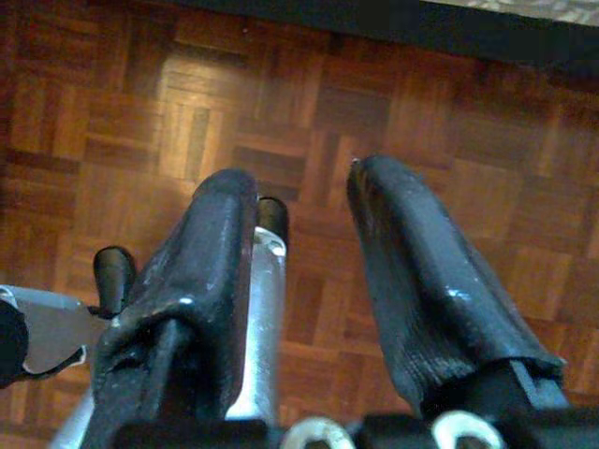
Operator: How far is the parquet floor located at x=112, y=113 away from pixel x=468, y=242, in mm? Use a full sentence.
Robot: The segment joining the parquet floor located at x=112, y=113 and pixel x=468, y=242 has a length of 693 millimeters.
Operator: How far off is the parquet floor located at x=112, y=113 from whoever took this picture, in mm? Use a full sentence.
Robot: The distance from the camera to the parquet floor located at x=112, y=113 is 634 millimeters.
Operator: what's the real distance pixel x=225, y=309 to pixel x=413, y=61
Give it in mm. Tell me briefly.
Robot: Straight-line distance, pixel x=225, y=309 to pixel x=413, y=61: 665 millimeters.
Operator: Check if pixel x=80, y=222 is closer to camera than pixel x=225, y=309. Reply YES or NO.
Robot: NO.
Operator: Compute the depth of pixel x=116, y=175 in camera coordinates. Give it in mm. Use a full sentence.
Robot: Pixel x=116, y=175 lies at roughly 649 millimeters from the camera.
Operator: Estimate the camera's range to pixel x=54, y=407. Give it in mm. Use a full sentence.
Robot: In camera coordinates, pixel x=54, y=407 has a depth of 717 millimeters.
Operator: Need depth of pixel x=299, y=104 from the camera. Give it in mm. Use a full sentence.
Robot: Measured from the camera, pixel x=299, y=104 is 636 millimeters away.
